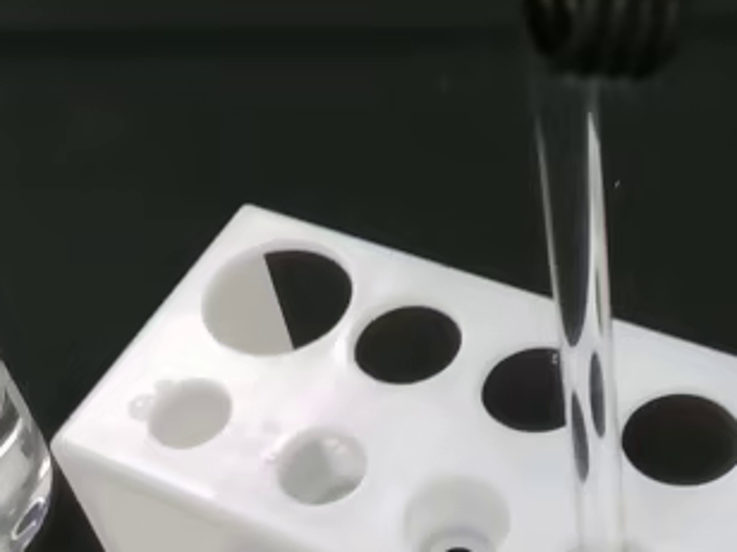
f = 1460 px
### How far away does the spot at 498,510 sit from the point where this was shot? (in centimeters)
Roughly 26cm.

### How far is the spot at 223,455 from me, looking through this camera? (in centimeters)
Roughly 28cm.

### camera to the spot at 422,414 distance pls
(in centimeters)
Roughly 28cm.

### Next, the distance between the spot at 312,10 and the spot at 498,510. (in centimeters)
Roughly 29cm.

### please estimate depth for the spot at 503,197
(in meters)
Roughly 0.44m.

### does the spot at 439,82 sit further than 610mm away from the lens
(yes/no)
No.

